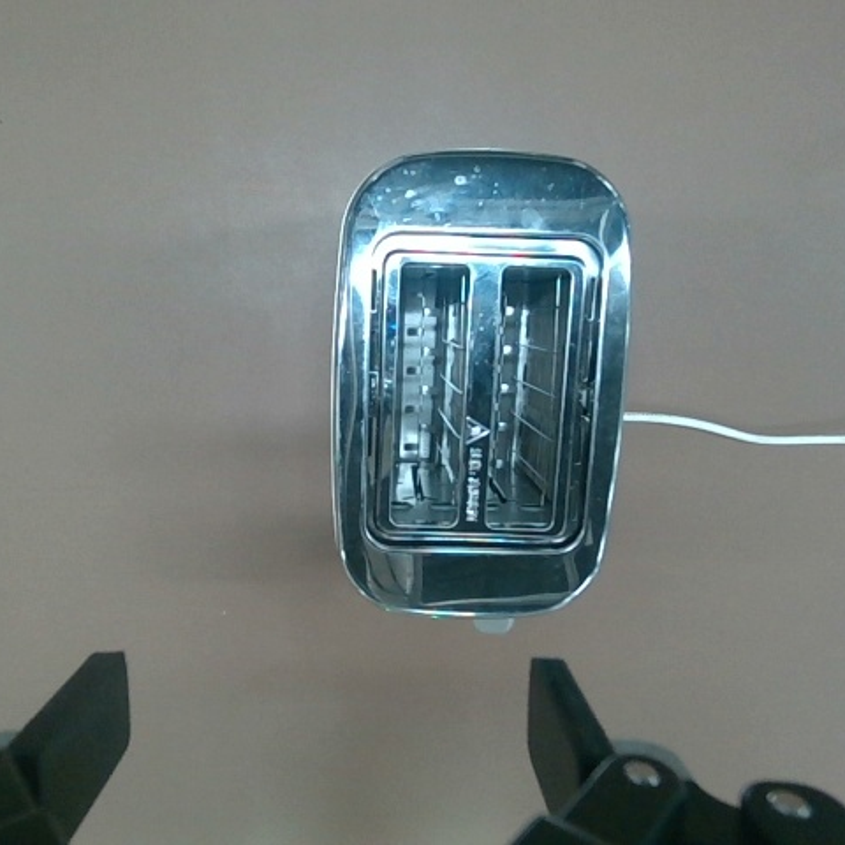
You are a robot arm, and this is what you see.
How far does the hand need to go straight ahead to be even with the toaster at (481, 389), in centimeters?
20.1cm.
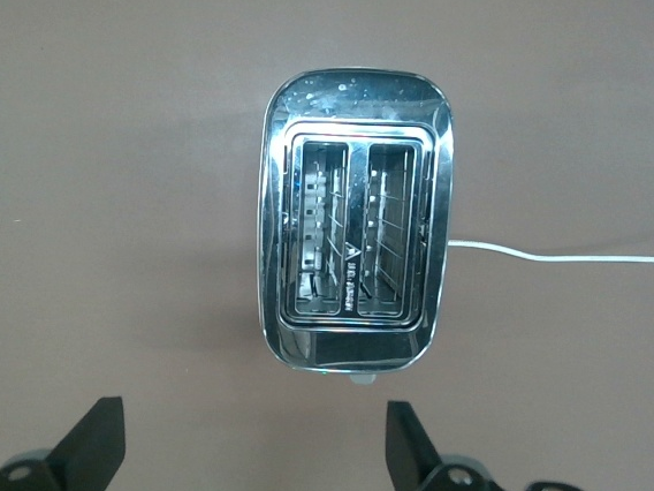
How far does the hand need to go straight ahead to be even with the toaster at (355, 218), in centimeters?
20.2cm.
